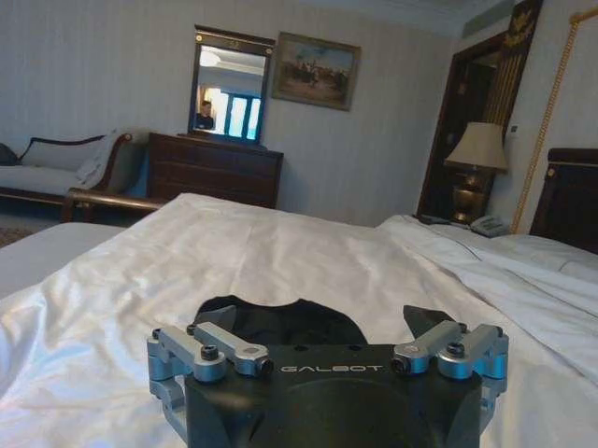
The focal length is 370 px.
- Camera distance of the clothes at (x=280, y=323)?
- Estimated at 673 millimeters.
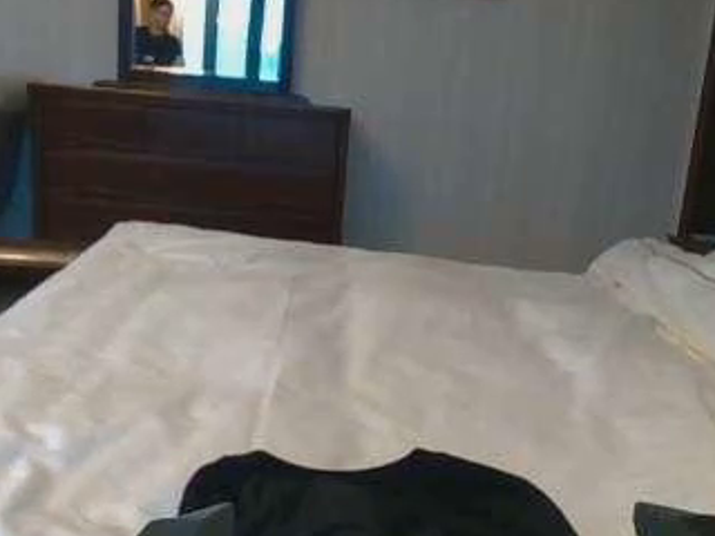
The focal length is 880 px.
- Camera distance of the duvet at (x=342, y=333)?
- Estimated at 1209 millimeters.
